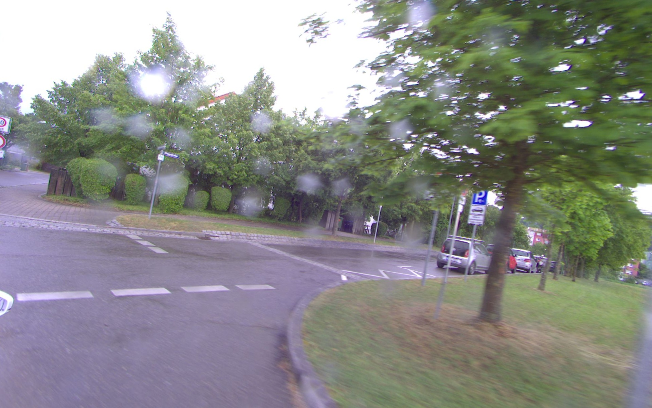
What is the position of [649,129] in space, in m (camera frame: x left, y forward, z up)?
(-2.48, 2.59, 0.62)

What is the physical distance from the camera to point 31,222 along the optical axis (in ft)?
32.6

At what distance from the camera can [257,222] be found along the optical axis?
21.4m

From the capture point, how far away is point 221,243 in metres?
11.5

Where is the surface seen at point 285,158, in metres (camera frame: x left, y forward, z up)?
(2.76, 21.84, 3.43)

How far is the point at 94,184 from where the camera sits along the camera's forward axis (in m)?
16.5

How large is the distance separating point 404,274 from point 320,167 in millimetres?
6728

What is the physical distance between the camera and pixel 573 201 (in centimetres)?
1124

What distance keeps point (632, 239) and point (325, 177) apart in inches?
940

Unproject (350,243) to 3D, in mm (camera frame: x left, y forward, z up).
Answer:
(-1319, 18742, -1644)

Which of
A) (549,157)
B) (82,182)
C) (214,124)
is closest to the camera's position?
(549,157)

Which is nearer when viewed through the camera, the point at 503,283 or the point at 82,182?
the point at 503,283

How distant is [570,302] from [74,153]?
27.4 metres

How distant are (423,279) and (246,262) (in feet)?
17.6

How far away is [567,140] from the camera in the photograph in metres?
3.04

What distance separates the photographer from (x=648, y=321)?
1023 cm

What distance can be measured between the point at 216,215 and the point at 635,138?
19128 mm

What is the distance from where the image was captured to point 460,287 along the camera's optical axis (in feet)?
31.8

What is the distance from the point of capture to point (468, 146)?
394cm

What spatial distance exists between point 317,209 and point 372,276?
16576 millimetres

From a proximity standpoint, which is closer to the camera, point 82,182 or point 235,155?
point 82,182

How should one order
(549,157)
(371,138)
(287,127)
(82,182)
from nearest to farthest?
(549,157) → (371,138) → (287,127) → (82,182)

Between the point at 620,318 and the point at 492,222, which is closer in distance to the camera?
the point at 620,318
